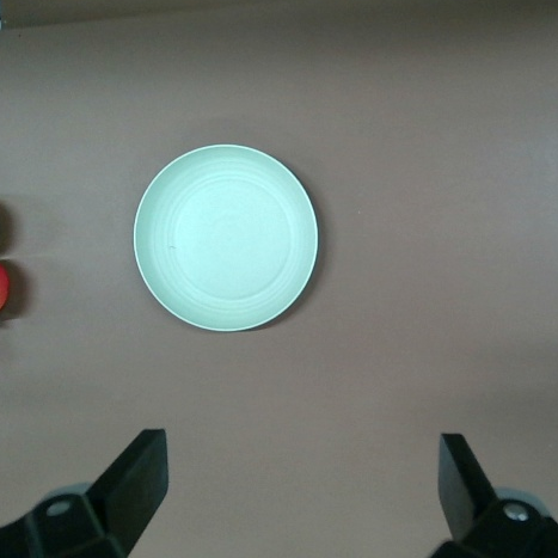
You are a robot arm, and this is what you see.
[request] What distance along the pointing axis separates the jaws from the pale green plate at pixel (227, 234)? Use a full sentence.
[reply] The pale green plate at pixel (227, 234) lies ahead of the gripper tips, along the gripper axis, by 42.6 cm.
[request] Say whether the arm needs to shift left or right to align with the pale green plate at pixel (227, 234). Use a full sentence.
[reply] For alignment with the pale green plate at pixel (227, 234), the direction of travel is left.
